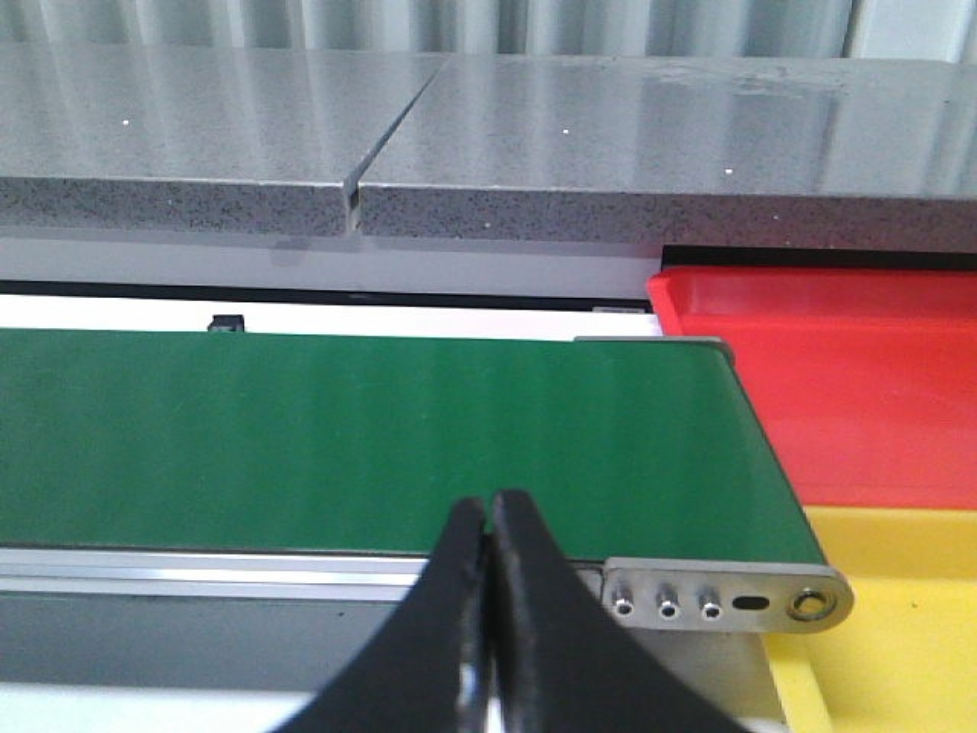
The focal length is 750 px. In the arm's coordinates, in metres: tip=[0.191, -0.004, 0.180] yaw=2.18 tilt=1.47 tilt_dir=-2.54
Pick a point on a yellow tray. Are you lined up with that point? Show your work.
Yellow tray: pixel (893, 671)
Where the gripper would land, going straight down: below the picture
Error right in the picture ≈ 0.158 m
Error up in the picture ≈ 0.116 m
Picture right, in the arm's axes = (cos(yaw), sin(yaw)) = (cos(2.18), sin(2.18)) = (-0.572, 0.820)
Picture up, in the arm's axes = (-sin(yaw), cos(yaw)) = (-0.820, -0.572)
Move = error right × picture right + error up × picture up = 0.158 × (-0.572, 0.820) + 0.116 × (-0.820, -0.572) = (-0.185, 0.063) m
Goal = tip + move = (0.191, -0.004) + (-0.185, 0.063) = (0.006, 0.059) m
Distance to move = √((-0.185)² + 0.063²) = 0.195 m
Lined up (within 0.02 m)? 0.195 ≥ 0.02, so no
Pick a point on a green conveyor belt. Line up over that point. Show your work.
Green conveyor belt: pixel (208, 442)
Where the gripper would land, going straight down: below the picture
Error right in the picture ≈ -0.113 m
Error up in the picture ≈ 0.167 m
Picture right, in the arm's axes = (cos(yaw), sin(yaw)) = (cos(2.18), sin(2.18)) = (-0.572, 0.820)
Picture up, in the arm's axes = (-sin(yaw), cos(yaw)) = (-0.820, -0.572)
Move = error right × picture right + error up × picture up = -0.113 × (-0.572, 0.820) + 0.167 × (-0.820, -0.572) = (-0.072, -0.188) m
Goal = tip + move = (0.191, -0.004) + (-0.072, -0.188) = (0.119, -0.192) m
Distance to move = √((-0.072)² + (-0.188)²) = 0.201 m
Lined up before the move (within 0.02 m)? 0.201 ≥ 0.02, so no
